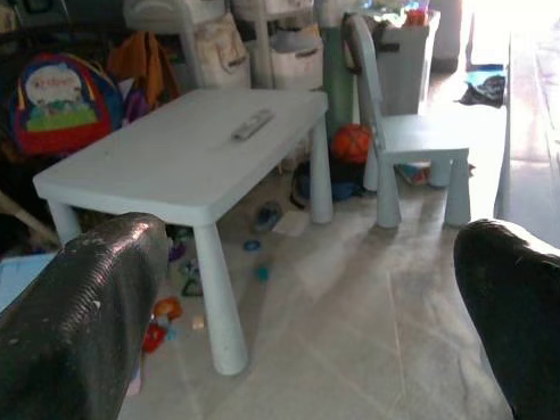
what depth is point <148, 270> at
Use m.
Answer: 0.091
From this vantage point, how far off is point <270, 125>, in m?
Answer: 1.157
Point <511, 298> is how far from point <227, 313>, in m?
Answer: 0.906
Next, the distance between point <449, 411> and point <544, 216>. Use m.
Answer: 0.776
